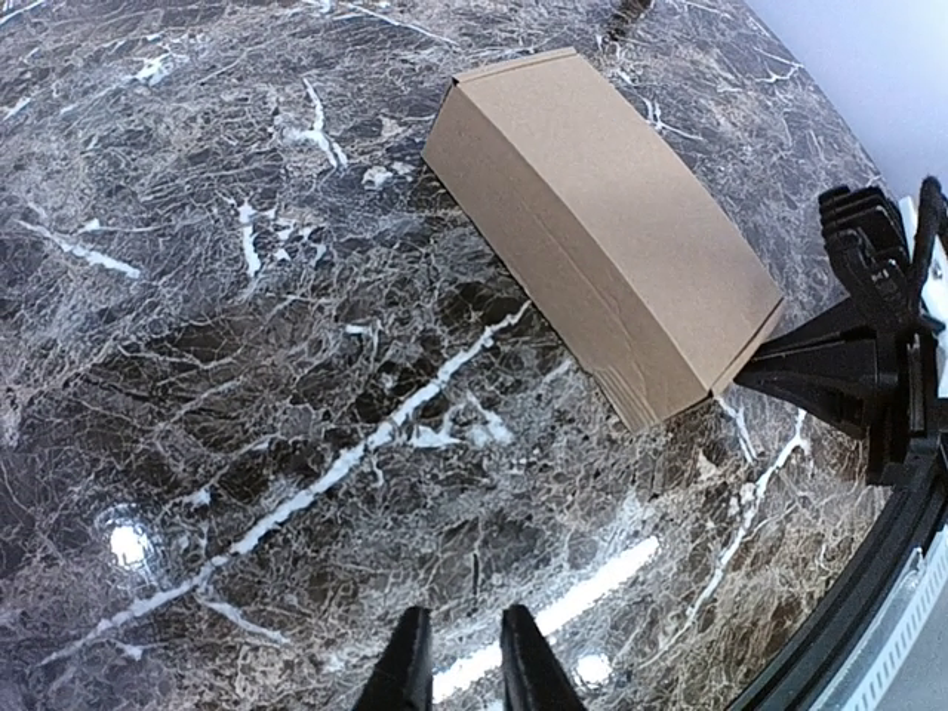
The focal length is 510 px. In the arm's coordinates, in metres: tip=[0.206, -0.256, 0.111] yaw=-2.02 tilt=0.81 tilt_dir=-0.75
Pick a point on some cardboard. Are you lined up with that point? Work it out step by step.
Cardboard: pixel (613, 237)
Going straight down, the gripper lands at: (394, 582)
Offset right in the image ≈ 0.080 m
Offset up in the image ≈ 0.134 m
Image right, in the arm's axes = (cos(yaw), sin(yaw)) = (cos(-2.02), sin(-2.02)) = (-0.434, -0.901)
Image up, in the arm's axes = (-sin(yaw), cos(yaw)) = (0.901, -0.434)
Move = offset right × image right + offset up × image up = 0.080 × (-0.434, -0.901) + 0.134 × (0.901, -0.434) = (0.086, -0.130) m
New position = tip + move = (0.206, -0.256) + (0.086, -0.130) = (0.292, -0.386) m
Length of the move = √(0.086² + (-0.130)²) = 0.156 m
Lined up (within 0.02 m)? 0.156 ≥ 0.02, so no
